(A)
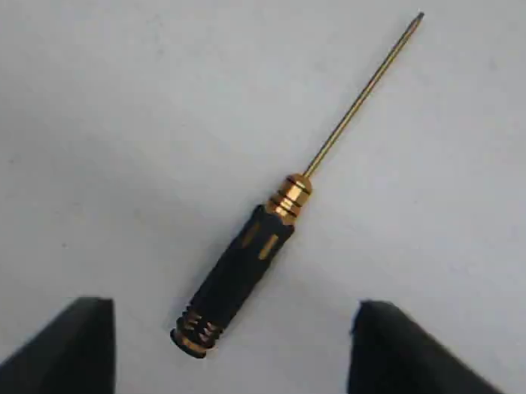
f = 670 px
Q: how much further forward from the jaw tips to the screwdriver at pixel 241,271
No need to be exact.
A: 0.14 m
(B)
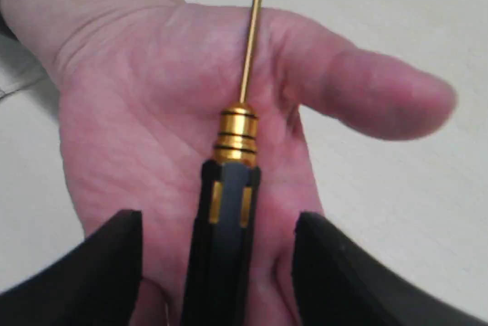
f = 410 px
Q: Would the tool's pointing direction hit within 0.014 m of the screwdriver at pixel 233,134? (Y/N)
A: N
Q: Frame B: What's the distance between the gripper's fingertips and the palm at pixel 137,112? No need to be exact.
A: 0.05 m
